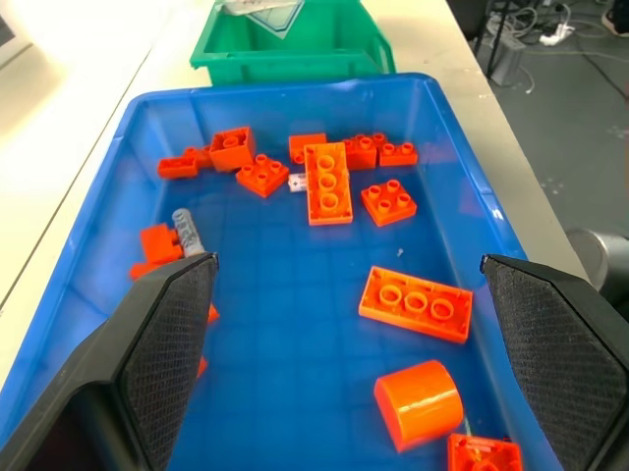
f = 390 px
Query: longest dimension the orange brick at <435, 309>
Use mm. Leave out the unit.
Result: 59
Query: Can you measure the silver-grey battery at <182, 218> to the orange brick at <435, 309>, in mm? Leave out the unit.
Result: 174
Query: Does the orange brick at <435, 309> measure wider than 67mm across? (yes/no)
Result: No.
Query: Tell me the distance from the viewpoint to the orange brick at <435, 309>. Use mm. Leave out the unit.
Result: 218
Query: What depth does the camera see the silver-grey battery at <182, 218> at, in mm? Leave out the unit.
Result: 263
